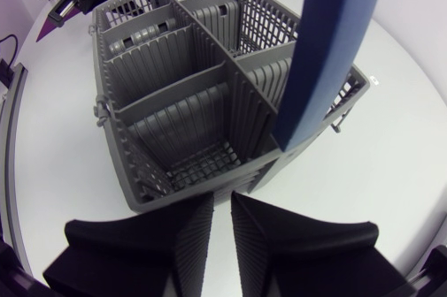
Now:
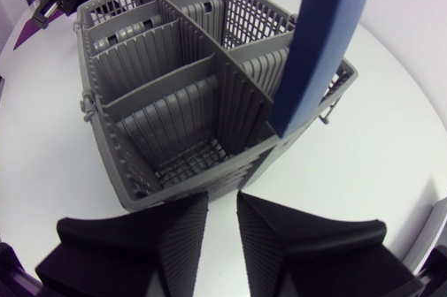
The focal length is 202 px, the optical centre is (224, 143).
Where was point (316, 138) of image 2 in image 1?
[328, 144]
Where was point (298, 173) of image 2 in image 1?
[314, 178]
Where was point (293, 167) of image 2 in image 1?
[309, 171]
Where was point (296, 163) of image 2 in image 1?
[312, 168]
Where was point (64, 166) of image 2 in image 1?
[80, 162]
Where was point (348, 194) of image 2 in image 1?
[360, 200]
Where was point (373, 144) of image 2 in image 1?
[386, 151]
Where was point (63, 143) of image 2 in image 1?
[79, 139]
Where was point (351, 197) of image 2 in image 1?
[364, 203]
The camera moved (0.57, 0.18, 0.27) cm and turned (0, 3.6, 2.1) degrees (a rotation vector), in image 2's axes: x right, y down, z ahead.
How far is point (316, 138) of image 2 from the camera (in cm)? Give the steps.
Same point in image 1: (328, 144)
Lens distortion: too large to triangulate
Depth ~ 21.9 cm
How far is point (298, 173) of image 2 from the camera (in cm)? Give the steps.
Same point in image 1: (314, 178)
Lens distortion: too large to triangulate
Depth ~ 20.0 cm
